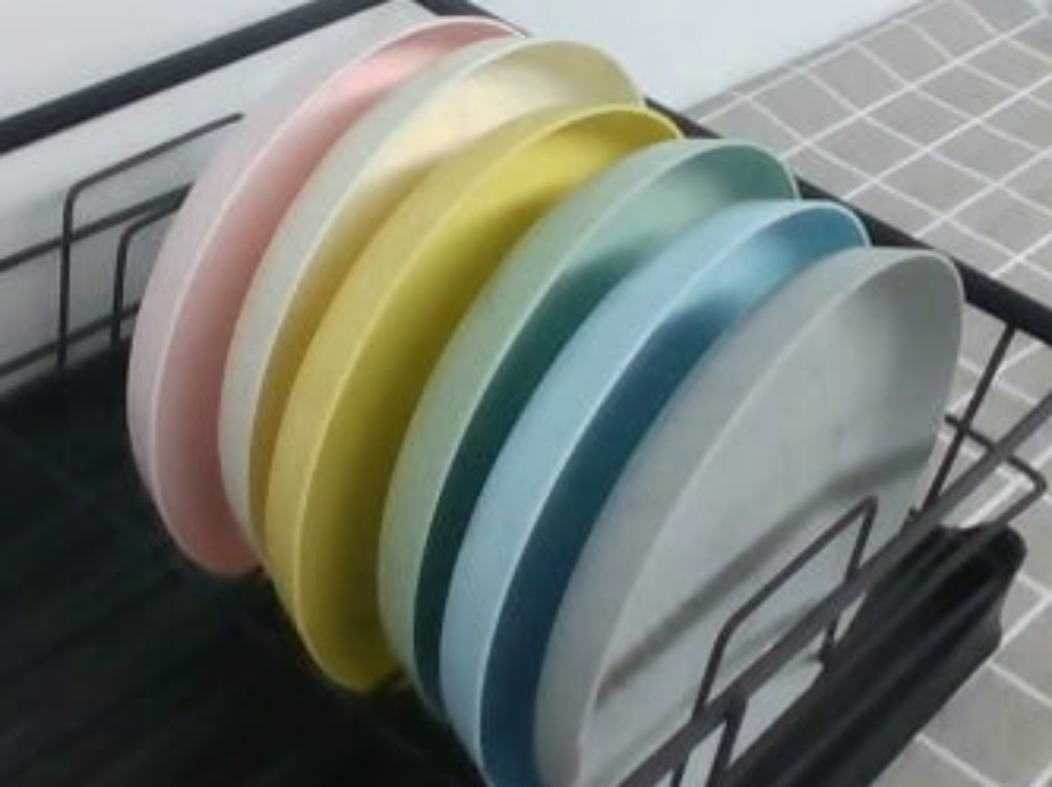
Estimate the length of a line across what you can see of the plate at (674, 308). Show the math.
Real size: about 15.1 cm
Edge pixels: (455, 724), (767, 204)
Size in pixels = sqrt((767 - 455)^2 + (724 - 204)^2) = 606 px
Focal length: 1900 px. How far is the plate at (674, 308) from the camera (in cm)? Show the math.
Depth = focal length * real size / size in pixels = 1900 * 15.1 / 606 = 47.3 cm
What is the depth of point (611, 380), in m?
0.440
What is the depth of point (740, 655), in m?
0.519
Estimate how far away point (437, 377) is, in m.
0.455
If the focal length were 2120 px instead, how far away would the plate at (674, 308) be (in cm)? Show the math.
Depth = focal length * real size / size in pixels = 2120 * 15.1 / 606 = 52.8 cm
